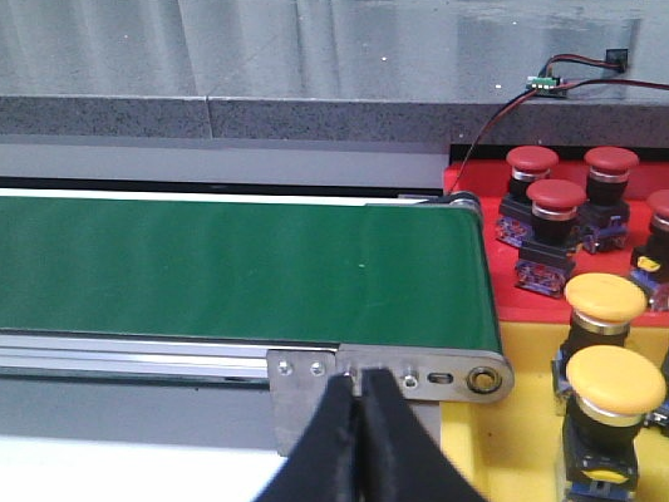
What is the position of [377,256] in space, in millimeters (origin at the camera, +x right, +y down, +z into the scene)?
(25, 3, 359)

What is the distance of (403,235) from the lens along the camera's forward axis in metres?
0.380

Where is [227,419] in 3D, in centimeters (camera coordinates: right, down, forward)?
(-5.9, 9.4, 34.8)

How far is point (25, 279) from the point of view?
0.347 m

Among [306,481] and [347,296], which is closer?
[306,481]

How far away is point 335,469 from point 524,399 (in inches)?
11.59

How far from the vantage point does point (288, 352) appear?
0.957 ft

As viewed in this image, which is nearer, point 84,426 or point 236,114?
point 84,426

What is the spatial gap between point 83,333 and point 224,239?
105 millimetres

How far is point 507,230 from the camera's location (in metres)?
0.494

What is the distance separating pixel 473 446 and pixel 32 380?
9.34 inches

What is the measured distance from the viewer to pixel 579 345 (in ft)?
1.047

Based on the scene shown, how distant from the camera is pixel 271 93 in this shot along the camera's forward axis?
1.864ft

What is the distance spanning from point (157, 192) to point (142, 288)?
314 mm

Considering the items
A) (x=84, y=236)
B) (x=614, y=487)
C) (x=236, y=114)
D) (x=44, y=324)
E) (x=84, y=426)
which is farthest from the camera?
(x=236, y=114)

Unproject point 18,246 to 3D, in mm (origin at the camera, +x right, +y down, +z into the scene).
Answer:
(-190, -3, 382)

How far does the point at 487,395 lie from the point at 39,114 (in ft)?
1.634

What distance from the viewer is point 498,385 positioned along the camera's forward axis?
283 millimetres

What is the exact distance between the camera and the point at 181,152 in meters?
0.601

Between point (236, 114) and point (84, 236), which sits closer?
point (84, 236)

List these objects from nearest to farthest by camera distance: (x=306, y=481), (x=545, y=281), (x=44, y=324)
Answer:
(x=306, y=481) → (x=44, y=324) → (x=545, y=281)

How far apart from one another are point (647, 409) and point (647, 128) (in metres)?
0.354

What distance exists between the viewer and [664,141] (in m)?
0.524
